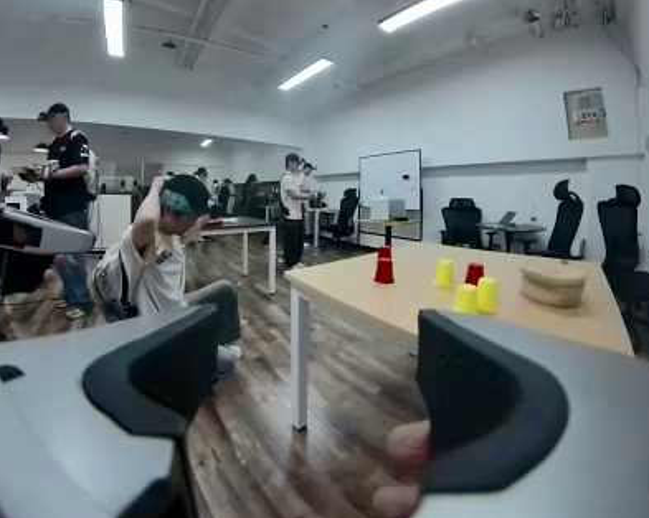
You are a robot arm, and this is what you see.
1. Roughly how much farther back than pixel (137,266) is pixel (243,17) in m? Format: JSON
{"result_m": 1.27}
2. Depth reading at pixel (137,139) in m? Format: JSON
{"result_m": 4.20}
3. At what distance from the camera does pixel (215,259) appear in m? Format: JSON
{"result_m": 3.69}
4. Depth-wise, which is further back, pixel (113,142) or pixel (499,282)? Format: JSON
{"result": "pixel (113,142)"}
5. Checking: how far is pixel (378,116) from my camera right now in m? Format: JSON
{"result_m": 3.75}
